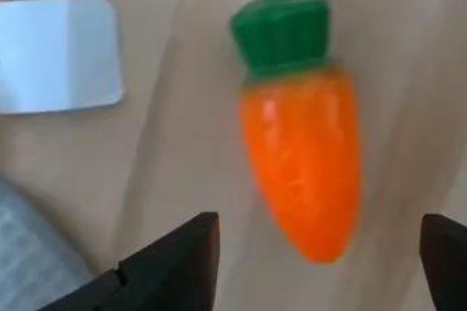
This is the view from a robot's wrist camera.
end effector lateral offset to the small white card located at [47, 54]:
left by 3 in
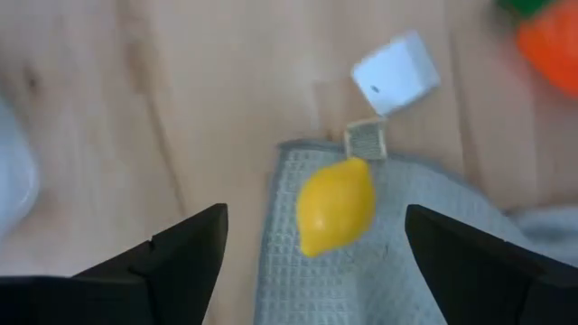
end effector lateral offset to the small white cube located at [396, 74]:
right by 3 in
